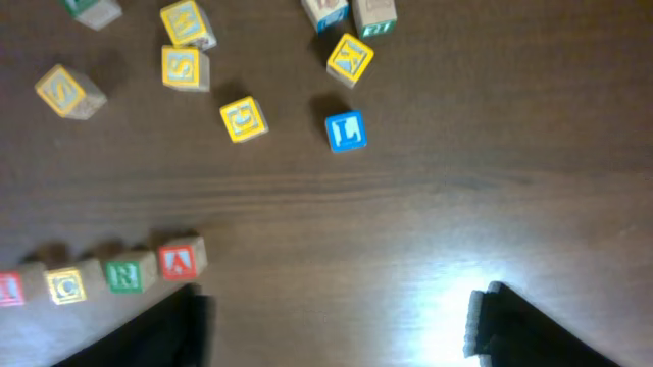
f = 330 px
Measured horizontally, which is nearer the right border of the photo: the block at [66, 90] or the yellow cube at [246, 122]?
the yellow cube
Knock the yellow cube at [246, 122] into the block at [66, 90]: which way does the block at [66, 90] go on camera, right or left?
left
